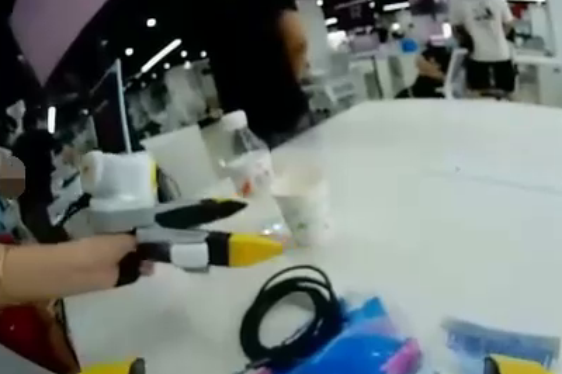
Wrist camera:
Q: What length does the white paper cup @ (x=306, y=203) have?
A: 101 mm.
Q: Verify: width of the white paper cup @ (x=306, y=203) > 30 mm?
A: Yes.
